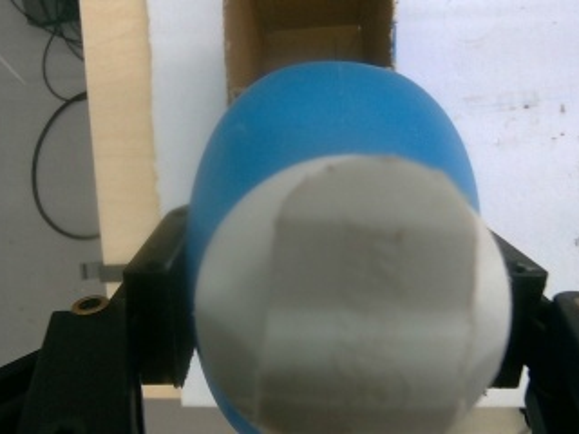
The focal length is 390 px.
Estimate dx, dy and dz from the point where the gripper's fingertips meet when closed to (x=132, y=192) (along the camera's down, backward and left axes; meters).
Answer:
(-0.035, -0.318, 0.181)

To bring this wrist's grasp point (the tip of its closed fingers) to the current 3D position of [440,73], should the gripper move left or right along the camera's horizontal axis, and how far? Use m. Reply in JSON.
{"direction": "right", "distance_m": 0.139}

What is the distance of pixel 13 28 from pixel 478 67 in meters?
1.279

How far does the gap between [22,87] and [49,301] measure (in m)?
0.633

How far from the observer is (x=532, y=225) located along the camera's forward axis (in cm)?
38.1

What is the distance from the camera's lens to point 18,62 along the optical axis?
1.107 meters

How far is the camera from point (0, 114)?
1126 mm

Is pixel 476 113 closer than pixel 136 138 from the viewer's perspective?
Yes

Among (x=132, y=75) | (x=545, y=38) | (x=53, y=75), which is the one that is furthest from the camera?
(x=53, y=75)

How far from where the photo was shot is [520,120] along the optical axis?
0.377m

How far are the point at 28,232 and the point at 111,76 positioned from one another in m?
0.946

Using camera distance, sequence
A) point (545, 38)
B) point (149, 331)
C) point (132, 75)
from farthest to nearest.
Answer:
point (132, 75), point (545, 38), point (149, 331)

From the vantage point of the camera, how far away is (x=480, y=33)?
1.230 feet

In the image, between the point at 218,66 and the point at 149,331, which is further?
the point at 218,66

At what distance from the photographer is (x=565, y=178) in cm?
37.6

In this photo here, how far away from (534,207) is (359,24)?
9.48 inches

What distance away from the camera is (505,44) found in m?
0.373

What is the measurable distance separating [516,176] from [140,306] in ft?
1.293

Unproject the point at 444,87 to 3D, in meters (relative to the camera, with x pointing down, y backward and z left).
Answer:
(-0.124, -0.381, -0.148)

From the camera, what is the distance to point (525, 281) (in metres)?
0.080

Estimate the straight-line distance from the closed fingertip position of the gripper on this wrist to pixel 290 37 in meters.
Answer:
0.324

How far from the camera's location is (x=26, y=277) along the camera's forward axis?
115.0 centimetres

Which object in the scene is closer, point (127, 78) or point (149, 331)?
point (149, 331)

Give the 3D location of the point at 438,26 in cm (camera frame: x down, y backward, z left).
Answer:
(-18.3, -37.8, -14.2)

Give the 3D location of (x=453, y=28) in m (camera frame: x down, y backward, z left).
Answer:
(-0.180, -0.377, -0.156)

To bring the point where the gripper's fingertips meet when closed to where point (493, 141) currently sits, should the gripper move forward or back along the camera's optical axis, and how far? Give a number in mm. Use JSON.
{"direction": "forward", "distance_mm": 266}

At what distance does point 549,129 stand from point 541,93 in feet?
0.113
